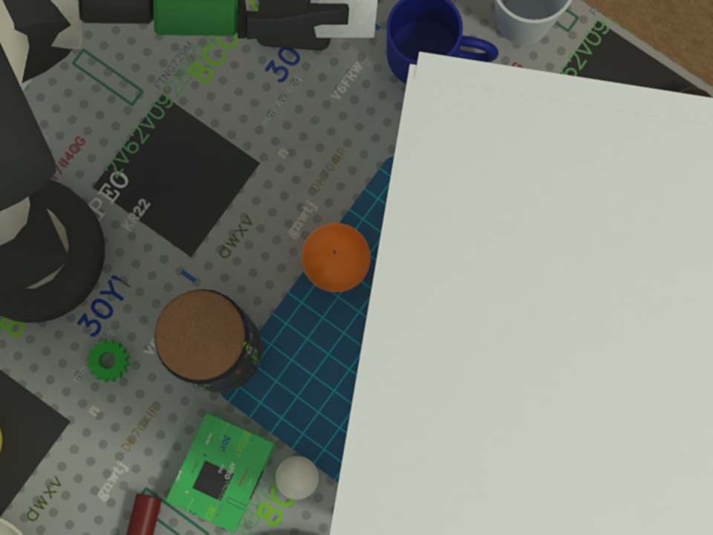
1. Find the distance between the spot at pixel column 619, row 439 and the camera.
Approximately 66 cm
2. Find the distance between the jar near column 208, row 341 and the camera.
Approximately 119 cm
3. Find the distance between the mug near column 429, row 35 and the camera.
Approximately 138 cm
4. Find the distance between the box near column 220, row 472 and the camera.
Approximately 130 cm
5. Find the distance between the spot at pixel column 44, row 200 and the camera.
Approximately 133 cm
